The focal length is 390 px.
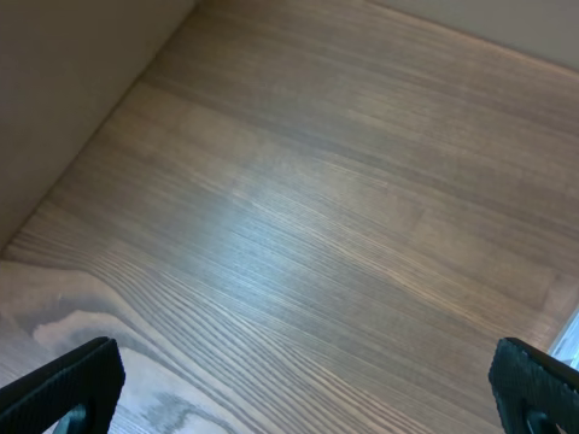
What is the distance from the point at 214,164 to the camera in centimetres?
54.1

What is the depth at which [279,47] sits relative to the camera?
59.4cm

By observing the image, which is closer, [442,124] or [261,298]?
[261,298]

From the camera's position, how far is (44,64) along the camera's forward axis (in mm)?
470

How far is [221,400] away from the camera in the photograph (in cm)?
43.9

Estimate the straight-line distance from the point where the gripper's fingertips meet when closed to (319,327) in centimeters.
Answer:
36.7

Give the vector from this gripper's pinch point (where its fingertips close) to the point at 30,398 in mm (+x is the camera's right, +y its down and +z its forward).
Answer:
(-48, -3, -27)

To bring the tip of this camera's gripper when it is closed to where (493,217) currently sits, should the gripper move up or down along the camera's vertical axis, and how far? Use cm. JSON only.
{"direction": "up", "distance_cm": 3.3}

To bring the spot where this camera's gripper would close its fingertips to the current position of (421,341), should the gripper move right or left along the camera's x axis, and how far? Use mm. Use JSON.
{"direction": "right", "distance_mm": 143}

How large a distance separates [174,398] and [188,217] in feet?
0.711

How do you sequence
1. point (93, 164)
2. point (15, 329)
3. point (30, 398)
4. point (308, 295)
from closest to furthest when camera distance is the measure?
point (30, 398), point (308, 295), point (15, 329), point (93, 164)

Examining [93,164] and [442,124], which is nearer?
[442,124]

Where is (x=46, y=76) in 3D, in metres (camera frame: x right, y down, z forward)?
(-0.289, -0.168, 0.480)

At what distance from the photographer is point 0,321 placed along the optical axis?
51.0cm

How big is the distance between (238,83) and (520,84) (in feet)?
1.301

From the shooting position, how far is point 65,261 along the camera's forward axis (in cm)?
52.4

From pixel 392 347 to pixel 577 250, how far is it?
0.801 ft

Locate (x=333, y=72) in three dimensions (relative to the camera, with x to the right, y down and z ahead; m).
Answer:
(0.064, -0.209, 0.564)

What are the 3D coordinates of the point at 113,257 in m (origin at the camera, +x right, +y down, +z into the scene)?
(-0.225, 0.052, 0.516)

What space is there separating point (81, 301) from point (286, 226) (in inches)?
10.77

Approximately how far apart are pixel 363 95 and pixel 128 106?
1.140ft

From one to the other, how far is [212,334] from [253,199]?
0.571 feet

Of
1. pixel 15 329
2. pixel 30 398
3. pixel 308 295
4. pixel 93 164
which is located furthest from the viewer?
pixel 93 164

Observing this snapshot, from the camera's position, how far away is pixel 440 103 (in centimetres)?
52.3

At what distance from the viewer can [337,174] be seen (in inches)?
20.07

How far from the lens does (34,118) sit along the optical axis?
1.611 feet

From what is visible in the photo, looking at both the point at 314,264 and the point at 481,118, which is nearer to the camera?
the point at 314,264
